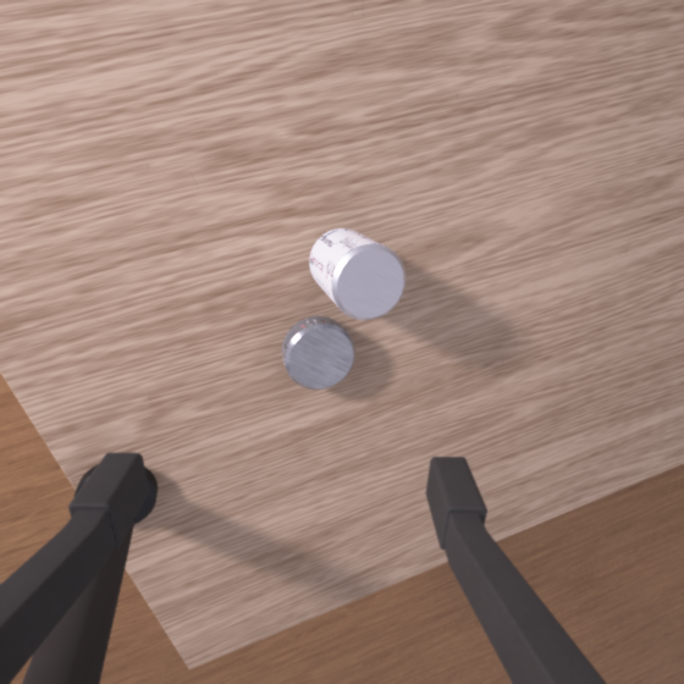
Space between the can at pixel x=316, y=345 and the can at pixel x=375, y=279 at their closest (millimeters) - 31 mm
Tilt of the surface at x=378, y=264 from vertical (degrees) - 90°
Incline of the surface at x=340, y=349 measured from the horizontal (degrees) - 0°
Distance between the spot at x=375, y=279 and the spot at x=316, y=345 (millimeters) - 126 mm
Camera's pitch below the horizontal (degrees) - 63°
